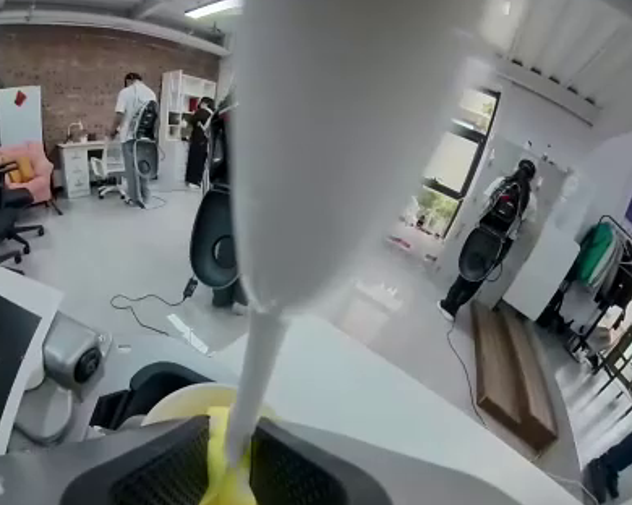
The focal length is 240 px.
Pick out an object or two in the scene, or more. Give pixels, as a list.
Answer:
- brush [260,335]

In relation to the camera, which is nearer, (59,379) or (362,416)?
(59,379)

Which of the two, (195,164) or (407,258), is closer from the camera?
(195,164)

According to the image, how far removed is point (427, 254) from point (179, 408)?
352.3 cm

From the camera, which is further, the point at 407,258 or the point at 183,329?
the point at 407,258

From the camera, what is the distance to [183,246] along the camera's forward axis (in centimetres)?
188.3

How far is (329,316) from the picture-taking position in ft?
5.643

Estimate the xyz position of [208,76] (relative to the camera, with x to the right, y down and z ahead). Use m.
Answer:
(-1.596, -3.128, 3.620)

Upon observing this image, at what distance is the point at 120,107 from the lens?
187.5 cm

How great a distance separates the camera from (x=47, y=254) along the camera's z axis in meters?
1.164

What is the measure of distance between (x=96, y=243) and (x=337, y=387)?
2.204 m

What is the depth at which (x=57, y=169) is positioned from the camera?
6.698 feet

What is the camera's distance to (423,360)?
1663 mm

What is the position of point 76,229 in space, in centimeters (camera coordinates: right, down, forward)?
(-215.6, -34.4, 159.0)

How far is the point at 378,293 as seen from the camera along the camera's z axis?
7.470ft

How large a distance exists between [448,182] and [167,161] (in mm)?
3936

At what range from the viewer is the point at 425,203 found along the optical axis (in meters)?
3.614

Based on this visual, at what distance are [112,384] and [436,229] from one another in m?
3.940
